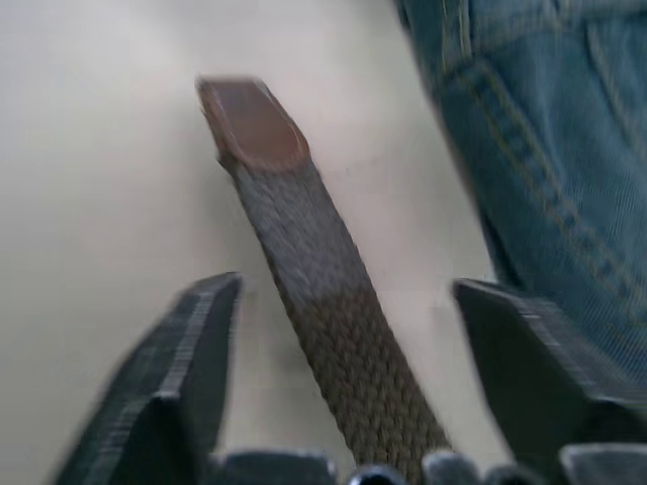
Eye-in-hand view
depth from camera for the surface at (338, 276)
116 mm
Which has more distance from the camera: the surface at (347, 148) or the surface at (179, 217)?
The surface at (347, 148)
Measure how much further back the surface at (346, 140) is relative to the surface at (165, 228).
28 mm
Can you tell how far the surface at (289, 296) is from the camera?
108 mm
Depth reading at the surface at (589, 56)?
152 mm
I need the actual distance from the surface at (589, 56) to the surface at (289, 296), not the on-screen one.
148 mm
